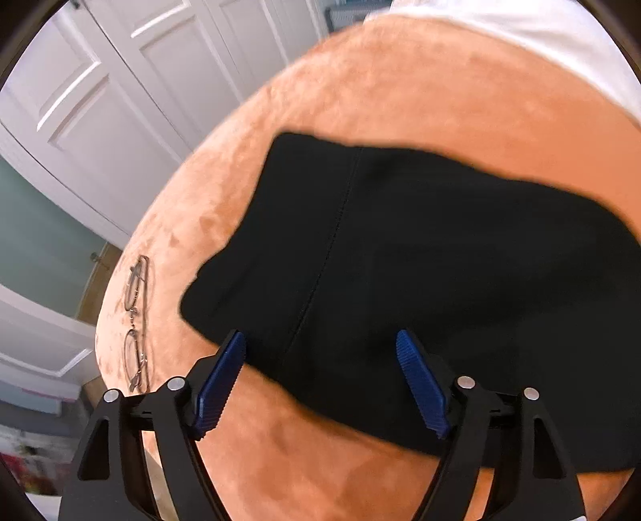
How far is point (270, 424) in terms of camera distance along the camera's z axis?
0.432 ft

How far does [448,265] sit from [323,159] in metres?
0.120

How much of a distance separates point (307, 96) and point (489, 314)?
0.319m

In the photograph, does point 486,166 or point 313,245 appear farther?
point 486,166

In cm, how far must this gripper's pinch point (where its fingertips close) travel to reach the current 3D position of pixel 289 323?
2.1

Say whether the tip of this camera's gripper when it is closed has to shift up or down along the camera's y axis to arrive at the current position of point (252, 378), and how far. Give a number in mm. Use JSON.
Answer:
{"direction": "down", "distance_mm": 37}

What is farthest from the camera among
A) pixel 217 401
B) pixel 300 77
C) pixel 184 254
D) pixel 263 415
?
pixel 300 77

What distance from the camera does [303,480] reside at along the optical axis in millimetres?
113

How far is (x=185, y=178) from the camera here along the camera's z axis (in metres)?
0.257

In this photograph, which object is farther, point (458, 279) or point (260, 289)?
point (260, 289)

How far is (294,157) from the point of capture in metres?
0.189

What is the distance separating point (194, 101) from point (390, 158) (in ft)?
3.048

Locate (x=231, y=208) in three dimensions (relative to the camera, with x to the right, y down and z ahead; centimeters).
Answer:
(-8.3, -5.5, 21.2)

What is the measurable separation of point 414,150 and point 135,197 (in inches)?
34.51

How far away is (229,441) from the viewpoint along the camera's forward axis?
13.1cm

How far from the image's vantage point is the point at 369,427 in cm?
11.4

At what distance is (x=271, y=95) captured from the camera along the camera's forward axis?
296 millimetres

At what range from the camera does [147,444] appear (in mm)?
137

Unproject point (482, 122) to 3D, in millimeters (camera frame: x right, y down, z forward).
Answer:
(184, -167, 203)

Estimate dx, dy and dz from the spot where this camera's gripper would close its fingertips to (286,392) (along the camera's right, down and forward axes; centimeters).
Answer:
(-2.2, 4.2, 0.8)

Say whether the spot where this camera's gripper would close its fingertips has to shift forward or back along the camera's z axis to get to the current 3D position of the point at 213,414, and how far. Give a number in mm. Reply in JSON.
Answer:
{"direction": "back", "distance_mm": 60}

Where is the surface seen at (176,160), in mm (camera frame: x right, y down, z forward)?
(-544, -406, 748)

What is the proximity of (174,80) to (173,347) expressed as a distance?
3.030 ft

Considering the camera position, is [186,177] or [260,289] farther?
[186,177]

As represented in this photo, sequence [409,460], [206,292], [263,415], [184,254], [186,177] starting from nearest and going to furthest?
[409,460] < [263,415] < [206,292] < [184,254] < [186,177]

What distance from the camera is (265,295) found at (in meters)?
0.152

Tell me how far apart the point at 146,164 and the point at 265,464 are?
911mm
